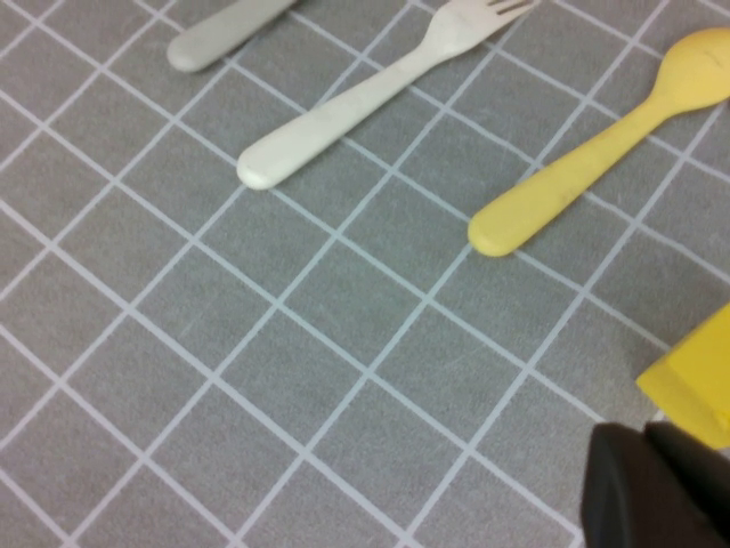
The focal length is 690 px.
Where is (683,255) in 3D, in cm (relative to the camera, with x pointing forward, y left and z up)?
(28.0, -12.9, 1.4)

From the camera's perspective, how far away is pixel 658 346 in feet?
0.880

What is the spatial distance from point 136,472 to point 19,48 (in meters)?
0.216

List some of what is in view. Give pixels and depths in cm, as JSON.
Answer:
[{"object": "worktop", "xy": [342, 377], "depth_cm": 27.2}, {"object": "white fork", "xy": [365, 97], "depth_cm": 30.8}]

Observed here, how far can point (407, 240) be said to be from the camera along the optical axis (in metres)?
0.290

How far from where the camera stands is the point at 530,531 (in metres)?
0.249

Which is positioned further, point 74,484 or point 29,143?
point 29,143

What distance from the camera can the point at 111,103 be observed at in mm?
324

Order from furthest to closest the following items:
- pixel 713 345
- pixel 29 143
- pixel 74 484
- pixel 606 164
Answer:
pixel 29 143
pixel 606 164
pixel 74 484
pixel 713 345

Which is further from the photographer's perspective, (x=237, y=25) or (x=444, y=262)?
(x=237, y=25)

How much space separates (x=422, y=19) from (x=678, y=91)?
0.390ft

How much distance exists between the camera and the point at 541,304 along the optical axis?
0.277 meters

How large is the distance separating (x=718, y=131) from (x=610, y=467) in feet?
0.805

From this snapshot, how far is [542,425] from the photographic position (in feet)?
0.856

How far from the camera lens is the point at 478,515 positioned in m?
0.252

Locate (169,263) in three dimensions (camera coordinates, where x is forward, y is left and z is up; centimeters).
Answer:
(29.4, 8.2, 1.1)

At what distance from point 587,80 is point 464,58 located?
5.6 cm

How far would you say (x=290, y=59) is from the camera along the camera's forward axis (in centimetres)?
32.6
